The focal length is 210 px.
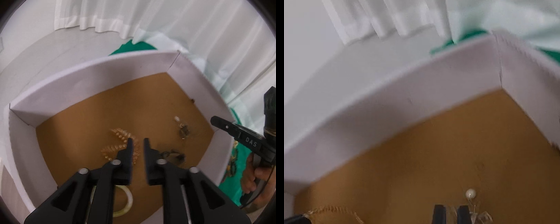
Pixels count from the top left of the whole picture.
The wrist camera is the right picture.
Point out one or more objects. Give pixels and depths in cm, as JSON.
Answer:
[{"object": "pearl earring", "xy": [470, 193], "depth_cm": 22.6}]

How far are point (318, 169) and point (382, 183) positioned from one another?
5.32 inches

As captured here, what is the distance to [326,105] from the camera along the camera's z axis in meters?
0.546

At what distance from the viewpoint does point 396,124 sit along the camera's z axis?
12.86 inches

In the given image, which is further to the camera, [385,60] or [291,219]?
[385,60]

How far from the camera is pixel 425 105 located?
12.61 inches

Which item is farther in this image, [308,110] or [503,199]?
[308,110]

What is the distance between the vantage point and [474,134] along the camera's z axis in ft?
0.935

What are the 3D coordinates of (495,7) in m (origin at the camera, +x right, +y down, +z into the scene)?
(0.154, -0.248, 0.416)

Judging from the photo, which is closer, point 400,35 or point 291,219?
point 291,219

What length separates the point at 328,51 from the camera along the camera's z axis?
841 millimetres

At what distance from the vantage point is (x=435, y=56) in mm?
276

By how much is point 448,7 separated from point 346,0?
19.28 inches

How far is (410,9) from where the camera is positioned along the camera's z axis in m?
0.611

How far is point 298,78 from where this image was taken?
2.541ft

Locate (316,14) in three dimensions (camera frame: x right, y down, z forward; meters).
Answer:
(-0.451, -0.435, 0.744)

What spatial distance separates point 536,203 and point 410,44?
53.6 cm

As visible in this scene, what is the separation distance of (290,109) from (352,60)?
290 mm
